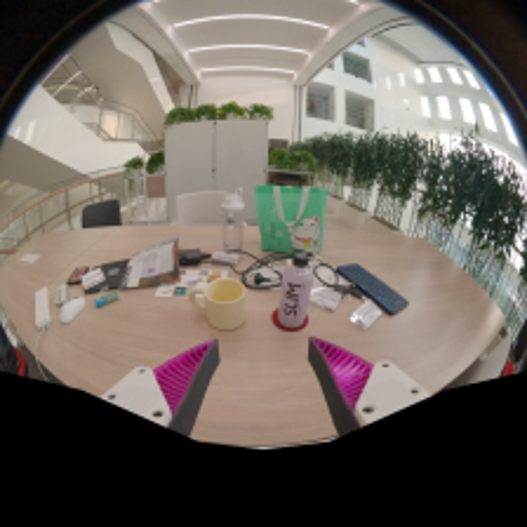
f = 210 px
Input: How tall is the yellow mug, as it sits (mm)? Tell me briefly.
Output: Its top is 83 mm up.
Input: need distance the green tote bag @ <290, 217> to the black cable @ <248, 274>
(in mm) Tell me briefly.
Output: Looks like 264 mm.
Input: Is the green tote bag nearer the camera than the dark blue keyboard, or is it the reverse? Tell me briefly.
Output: The dark blue keyboard is nearer the lens.
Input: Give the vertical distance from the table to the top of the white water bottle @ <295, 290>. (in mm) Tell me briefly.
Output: Its top is 170 mm up.
